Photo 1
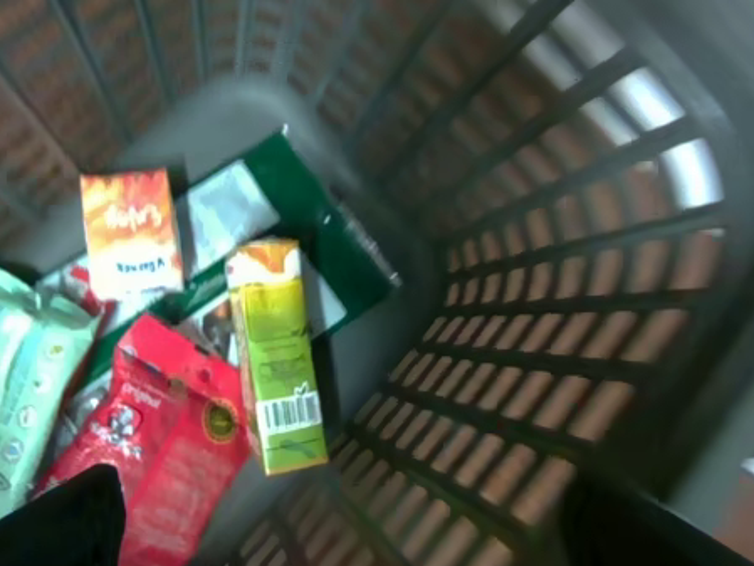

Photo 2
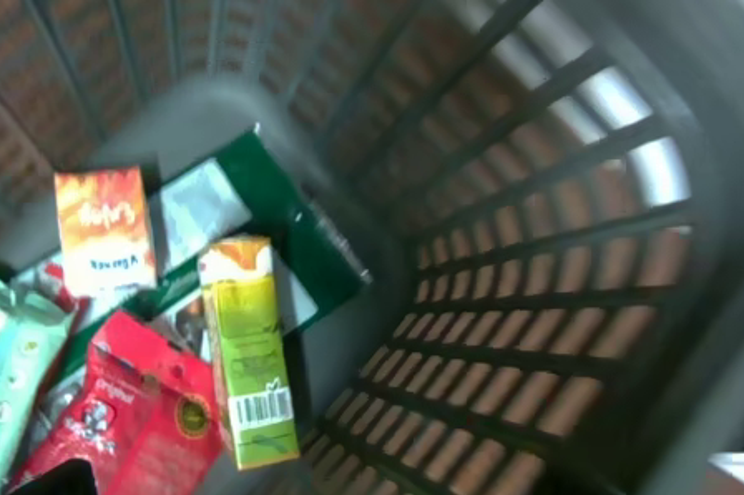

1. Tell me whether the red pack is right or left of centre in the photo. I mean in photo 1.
left
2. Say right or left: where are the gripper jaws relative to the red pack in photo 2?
right
